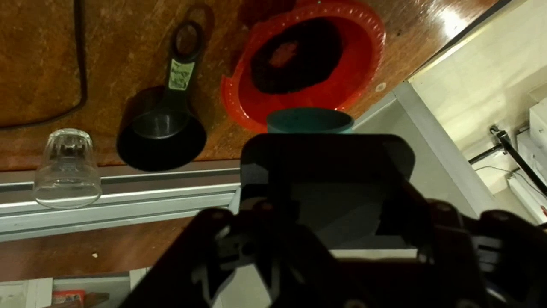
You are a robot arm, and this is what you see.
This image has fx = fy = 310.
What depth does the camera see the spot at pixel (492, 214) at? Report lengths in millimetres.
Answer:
Around 116 mm
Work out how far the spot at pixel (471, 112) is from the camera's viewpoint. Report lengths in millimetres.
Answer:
Around 2306 mm
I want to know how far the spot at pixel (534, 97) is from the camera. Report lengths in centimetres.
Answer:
Around 241.3 cm
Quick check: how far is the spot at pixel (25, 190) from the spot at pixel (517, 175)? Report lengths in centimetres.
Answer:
Around 440.2 cm
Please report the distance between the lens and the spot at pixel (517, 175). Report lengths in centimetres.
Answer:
Around 354.7 cm
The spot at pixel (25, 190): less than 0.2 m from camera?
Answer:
No
